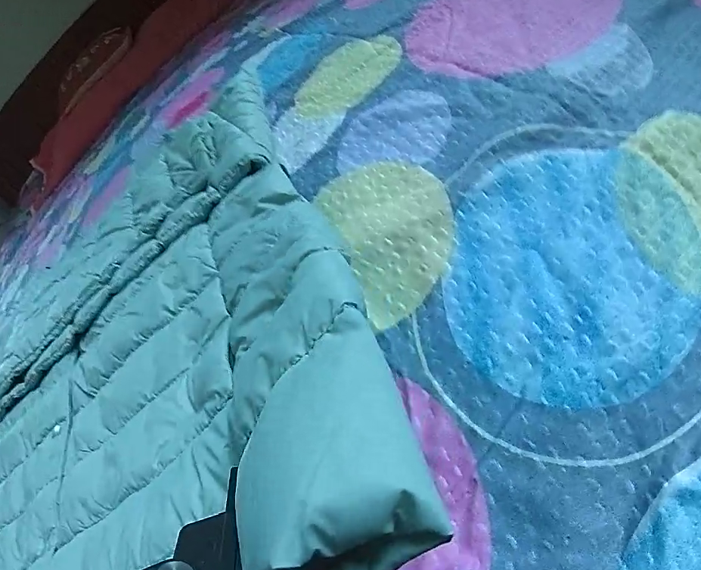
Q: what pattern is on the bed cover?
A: It has overlapping circles in blue, pink and yellow-green on a grey-blue background.
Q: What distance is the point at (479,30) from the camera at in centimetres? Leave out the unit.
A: 27.1
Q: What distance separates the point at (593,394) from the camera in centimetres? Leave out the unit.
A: 12.4
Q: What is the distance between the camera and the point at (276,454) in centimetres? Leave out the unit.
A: 8.6
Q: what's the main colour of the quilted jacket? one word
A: Green
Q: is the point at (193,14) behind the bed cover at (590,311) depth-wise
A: yes
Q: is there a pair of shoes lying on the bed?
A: No, no shoes there.
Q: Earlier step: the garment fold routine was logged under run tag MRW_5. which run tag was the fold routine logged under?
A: The fold routine was logged under run tag MRW_5.
